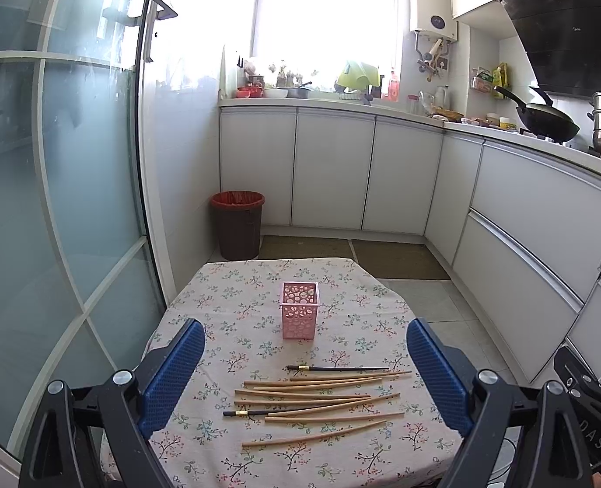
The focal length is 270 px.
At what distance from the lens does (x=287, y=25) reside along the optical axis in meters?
1.51

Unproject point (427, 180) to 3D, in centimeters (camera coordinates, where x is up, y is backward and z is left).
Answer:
(36.1, -137.1, -70.9)

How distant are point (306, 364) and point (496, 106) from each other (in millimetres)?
1952

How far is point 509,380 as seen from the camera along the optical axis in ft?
2.14

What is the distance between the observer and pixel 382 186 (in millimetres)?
1403

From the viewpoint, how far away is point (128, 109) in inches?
15.79

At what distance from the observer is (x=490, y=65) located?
117.9 centimetres

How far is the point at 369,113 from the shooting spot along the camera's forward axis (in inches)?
48.39

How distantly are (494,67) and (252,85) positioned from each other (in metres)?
1.71

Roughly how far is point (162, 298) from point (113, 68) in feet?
1.75

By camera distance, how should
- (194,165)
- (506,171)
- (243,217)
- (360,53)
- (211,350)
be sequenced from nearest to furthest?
1. (211,350)
2. (506,171)
3. (194,165)
4. (243,217)
5. (360,53)

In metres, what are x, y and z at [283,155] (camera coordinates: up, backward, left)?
(0.454, -1.340, 0.088)

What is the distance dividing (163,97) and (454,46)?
192.3 centimetres

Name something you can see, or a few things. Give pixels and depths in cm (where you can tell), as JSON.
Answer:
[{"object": "floral tablecloth", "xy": [228, 308], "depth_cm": 62.0}, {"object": "red-lined bin", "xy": [237, 224], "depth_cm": 121.7}, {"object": "glass door", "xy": [44, 183]}, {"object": "pink perforated holder", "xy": [300, 310], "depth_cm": 51.1}]

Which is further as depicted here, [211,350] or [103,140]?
[211,350]

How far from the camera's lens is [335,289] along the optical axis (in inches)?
28.27

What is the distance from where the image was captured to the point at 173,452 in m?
0.29

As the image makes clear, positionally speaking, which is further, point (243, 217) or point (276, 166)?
point (276, 166)
